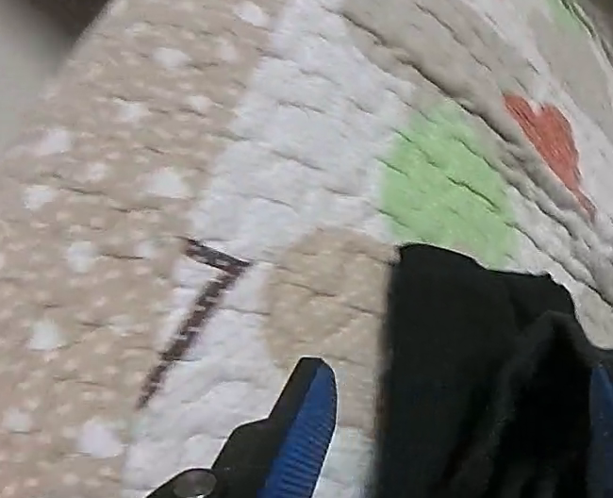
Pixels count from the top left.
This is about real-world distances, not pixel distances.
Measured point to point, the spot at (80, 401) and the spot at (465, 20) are 28.4 centimetres apart.
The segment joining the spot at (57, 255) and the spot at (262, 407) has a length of 9.0 centimetres.
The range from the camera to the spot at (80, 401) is 17.7 centimetres.
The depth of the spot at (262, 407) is 19.9 centimetres.
